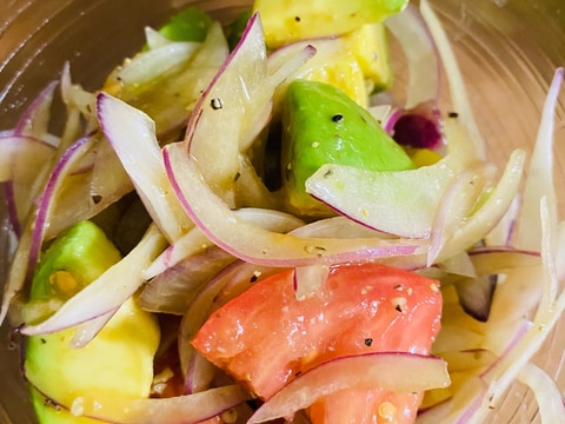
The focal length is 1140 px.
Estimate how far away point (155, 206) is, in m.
0.218
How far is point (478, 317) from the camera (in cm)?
23.9
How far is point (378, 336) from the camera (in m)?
0.216
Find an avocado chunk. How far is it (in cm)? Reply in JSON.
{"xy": [328, 140], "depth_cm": 21.7}
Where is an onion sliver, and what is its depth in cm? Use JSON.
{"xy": [261, 238], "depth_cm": 21.6}
